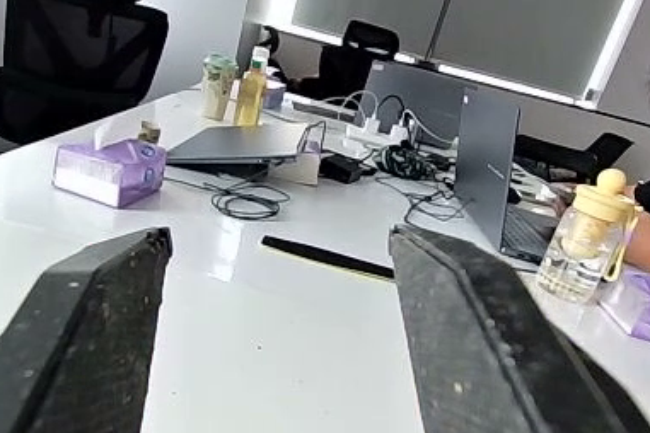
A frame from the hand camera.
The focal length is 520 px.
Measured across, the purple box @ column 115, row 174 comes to 75 mm.
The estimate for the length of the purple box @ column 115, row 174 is 137 mm.
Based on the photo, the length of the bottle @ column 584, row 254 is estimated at 184 mm.
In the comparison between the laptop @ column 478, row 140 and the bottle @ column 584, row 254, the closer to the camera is the bottle.
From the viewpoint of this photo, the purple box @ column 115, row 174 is 629 mm away.
